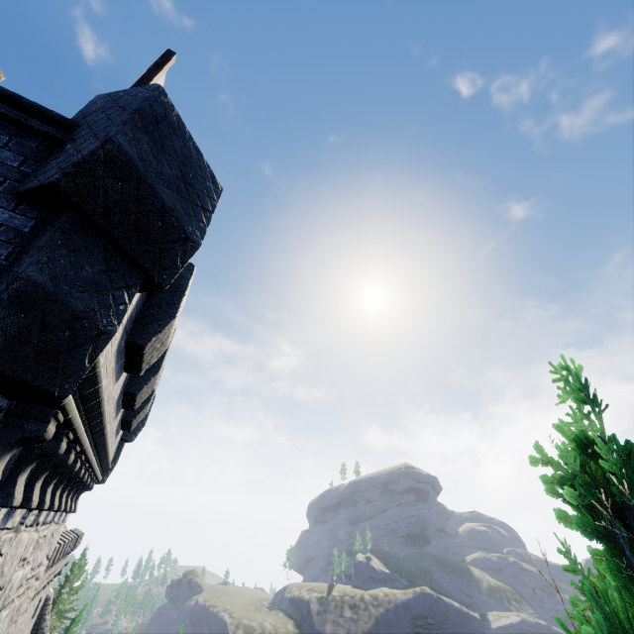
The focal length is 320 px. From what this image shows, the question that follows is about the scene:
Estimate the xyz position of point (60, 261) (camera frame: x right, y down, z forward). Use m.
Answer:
(-2.07, -0.45, 2.57)

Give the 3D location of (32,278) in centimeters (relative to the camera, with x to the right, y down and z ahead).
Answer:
(-212, -28, 236)

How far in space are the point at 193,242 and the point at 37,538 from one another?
270 inches

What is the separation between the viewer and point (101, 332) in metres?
2.86

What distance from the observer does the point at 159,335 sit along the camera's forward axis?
16.6 ft

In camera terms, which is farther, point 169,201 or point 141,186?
point 169,201

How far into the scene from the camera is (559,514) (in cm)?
205

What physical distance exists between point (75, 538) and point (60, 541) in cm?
1141

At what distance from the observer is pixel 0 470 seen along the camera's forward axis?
2.94 metres

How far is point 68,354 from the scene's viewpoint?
2641 mm

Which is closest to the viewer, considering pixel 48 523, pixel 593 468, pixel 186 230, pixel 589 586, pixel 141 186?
pixel 589 586

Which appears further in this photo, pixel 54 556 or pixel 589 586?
pixel 54 556

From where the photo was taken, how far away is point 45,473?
4.44 meters

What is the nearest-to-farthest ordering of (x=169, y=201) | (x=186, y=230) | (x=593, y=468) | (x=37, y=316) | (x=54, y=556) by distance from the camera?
1. (x=593, y=468)
2. (x=37, y=316)
3. (x=169, y=201)
4. (x=186, y=230)
5. (x=54, y=556)

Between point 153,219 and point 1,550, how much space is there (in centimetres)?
491

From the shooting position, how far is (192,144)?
153 inches

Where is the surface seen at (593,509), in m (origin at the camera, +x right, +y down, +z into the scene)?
(1.64, 1.14, 1.88)

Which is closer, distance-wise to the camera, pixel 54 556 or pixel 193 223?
pixel 193 223

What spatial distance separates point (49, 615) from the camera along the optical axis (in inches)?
1432

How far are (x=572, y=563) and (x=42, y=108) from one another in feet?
19.0

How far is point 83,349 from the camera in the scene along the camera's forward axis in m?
2.74

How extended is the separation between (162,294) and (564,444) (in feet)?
17.7

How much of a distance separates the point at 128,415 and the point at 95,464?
1632mm
